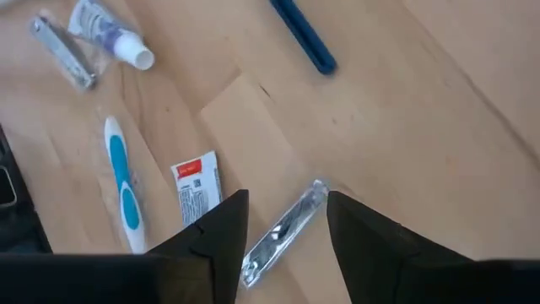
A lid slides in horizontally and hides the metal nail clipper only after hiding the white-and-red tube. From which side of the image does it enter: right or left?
left

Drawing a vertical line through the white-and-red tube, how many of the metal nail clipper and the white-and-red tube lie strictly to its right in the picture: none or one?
one

